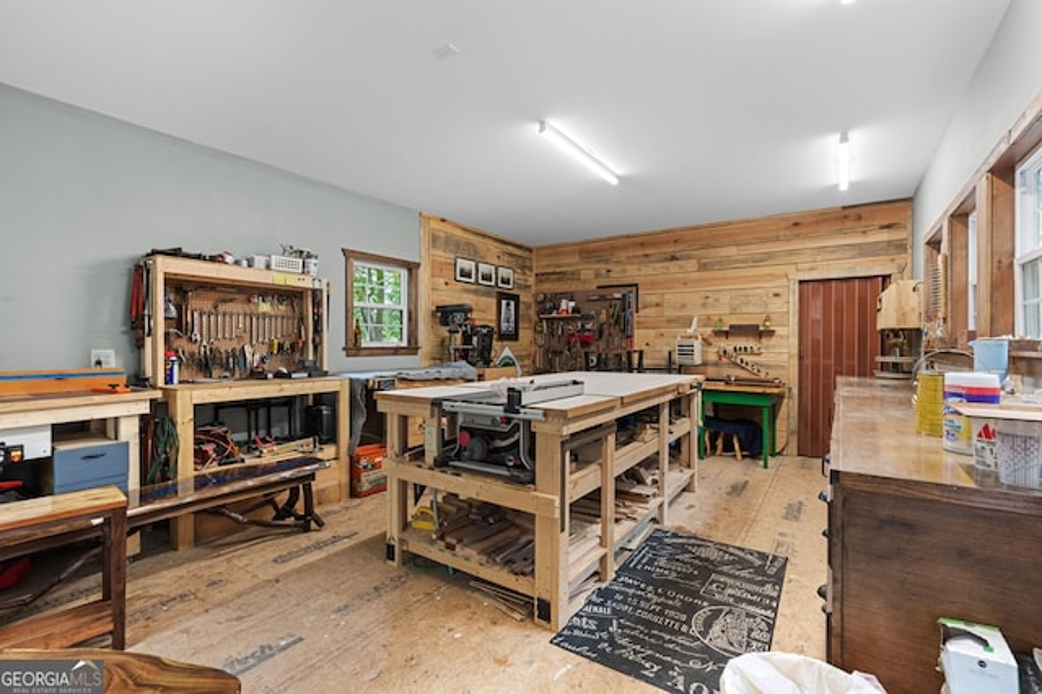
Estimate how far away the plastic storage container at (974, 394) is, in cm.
139.6
